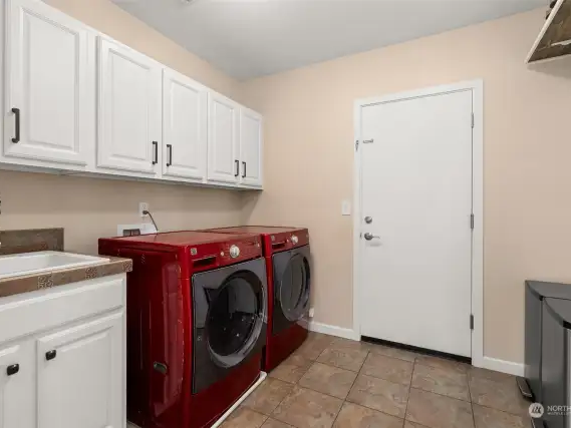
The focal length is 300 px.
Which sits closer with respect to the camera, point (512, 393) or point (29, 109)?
point (29, 109)

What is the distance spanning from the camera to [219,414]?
164cm

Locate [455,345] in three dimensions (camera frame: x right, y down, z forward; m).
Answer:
(1.28, 0.99, 2.30)

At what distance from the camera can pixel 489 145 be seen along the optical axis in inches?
85.8

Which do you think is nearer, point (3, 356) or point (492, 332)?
point (3, 356)

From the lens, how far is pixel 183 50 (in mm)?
2513

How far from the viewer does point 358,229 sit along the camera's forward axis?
2637 mm

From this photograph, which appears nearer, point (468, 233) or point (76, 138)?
point (76, 138)

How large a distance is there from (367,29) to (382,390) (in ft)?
8.33

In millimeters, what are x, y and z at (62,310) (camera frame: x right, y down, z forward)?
(-844, 365, 1134)

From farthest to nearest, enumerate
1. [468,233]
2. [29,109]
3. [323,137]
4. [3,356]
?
1. [323,137]
2. [468,233]
3. [29,109]
4. [3,356]

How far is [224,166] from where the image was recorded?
2488 millimetres

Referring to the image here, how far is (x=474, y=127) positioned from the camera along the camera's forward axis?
222 centimetres

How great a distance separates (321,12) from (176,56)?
3.94ft

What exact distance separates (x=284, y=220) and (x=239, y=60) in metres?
1.54

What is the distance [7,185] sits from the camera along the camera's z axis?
59.3 inches

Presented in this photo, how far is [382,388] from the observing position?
1.94 m

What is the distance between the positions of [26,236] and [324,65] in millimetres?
2570

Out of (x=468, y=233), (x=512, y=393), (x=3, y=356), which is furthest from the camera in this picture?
(x=468, y=233)

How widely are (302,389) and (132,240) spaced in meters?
1.39

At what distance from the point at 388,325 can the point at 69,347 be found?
223 centimetres

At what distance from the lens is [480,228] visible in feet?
7.22

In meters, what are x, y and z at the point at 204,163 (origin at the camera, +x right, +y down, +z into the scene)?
(-0.62, -0.38, 2.28)
